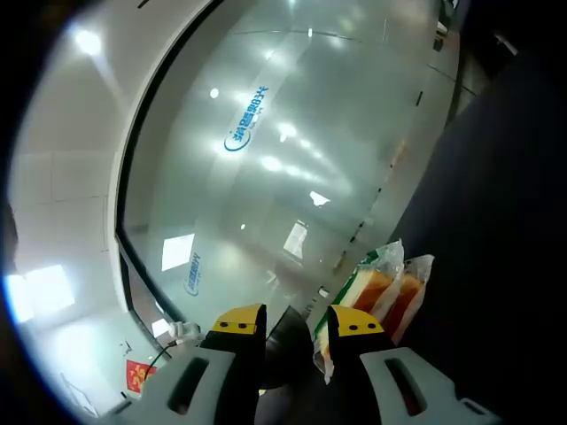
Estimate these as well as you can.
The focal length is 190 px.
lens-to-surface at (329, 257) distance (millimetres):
494
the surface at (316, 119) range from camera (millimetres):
464
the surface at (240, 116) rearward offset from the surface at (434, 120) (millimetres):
188
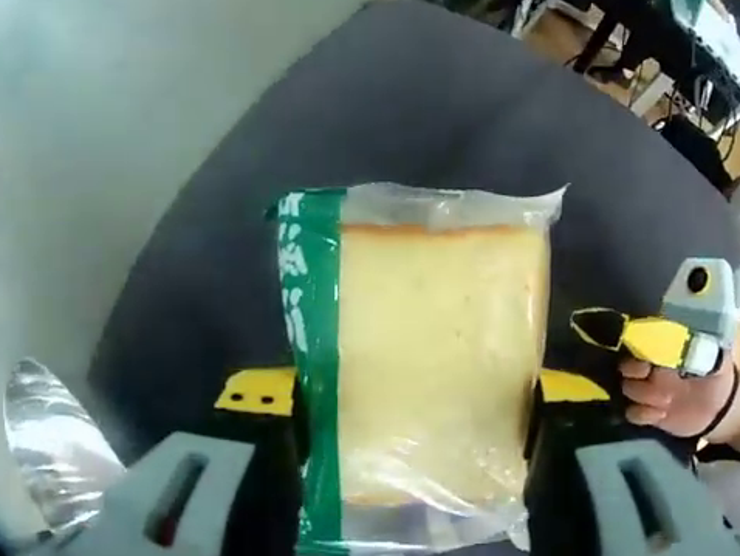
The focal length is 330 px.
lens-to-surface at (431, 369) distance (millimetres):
93
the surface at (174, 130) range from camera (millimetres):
262
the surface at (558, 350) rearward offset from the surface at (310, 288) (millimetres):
157
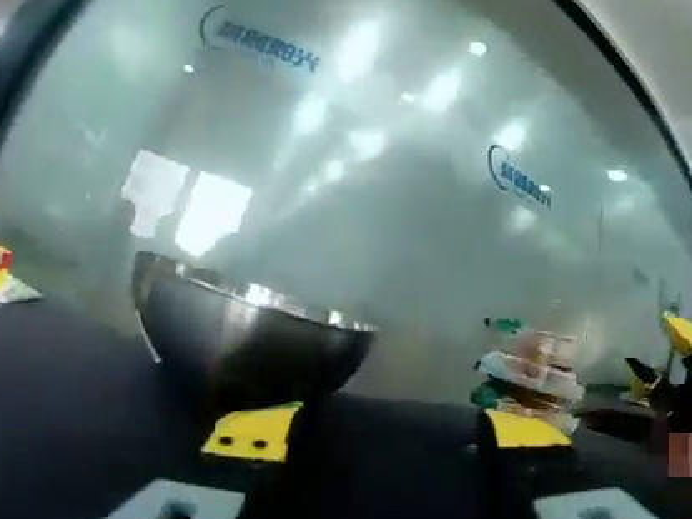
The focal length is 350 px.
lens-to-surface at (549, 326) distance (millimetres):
782
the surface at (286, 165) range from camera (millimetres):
541
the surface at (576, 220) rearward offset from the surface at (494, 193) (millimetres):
129
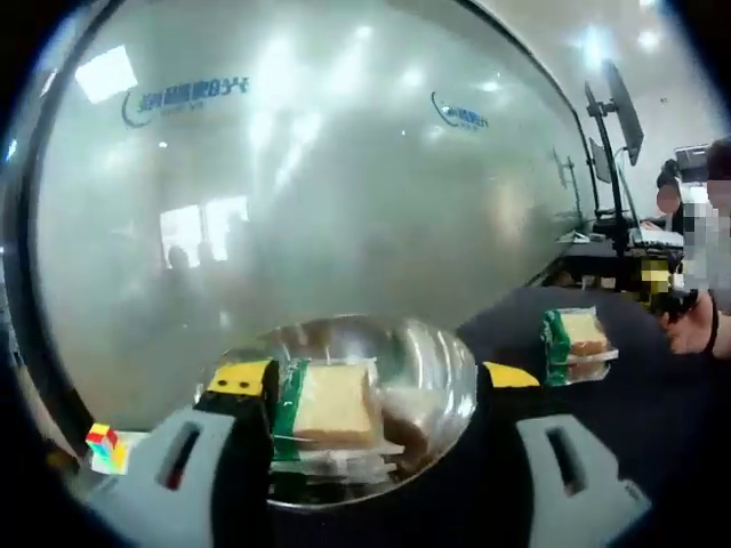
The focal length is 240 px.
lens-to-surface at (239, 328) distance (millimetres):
297
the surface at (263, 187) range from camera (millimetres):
303
